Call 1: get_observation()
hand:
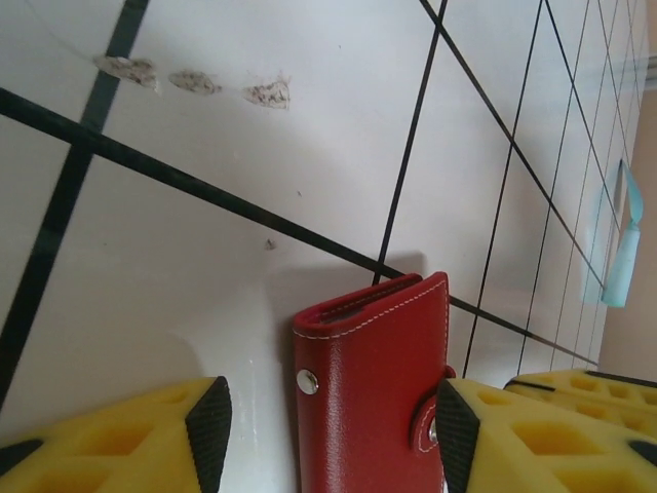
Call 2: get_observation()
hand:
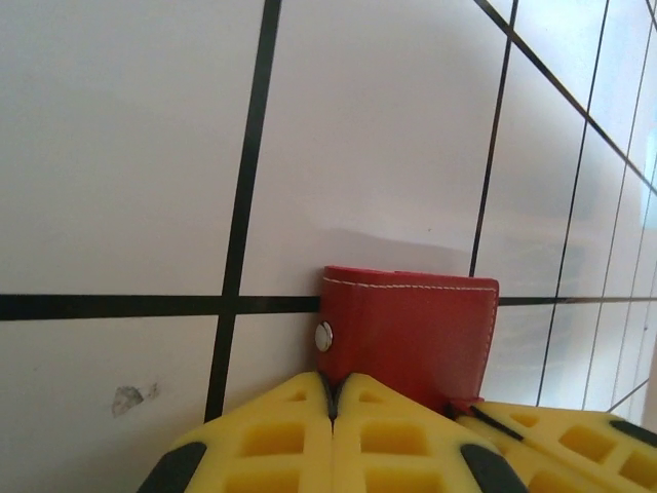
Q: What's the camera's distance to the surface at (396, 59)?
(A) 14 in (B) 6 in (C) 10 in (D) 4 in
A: (D)
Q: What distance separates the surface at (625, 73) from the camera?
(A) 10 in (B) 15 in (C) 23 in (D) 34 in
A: (A)
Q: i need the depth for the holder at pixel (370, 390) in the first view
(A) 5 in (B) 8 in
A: (A)
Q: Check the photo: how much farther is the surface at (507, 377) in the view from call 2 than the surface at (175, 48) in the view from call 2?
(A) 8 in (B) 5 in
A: (B)
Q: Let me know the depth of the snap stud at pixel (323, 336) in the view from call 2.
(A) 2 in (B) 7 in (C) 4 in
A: (C)
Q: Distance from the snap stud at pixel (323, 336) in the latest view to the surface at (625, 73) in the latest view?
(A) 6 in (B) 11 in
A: (B)
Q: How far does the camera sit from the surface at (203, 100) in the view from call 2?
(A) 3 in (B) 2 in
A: (A)
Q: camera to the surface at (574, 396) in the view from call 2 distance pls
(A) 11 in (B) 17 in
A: (A)
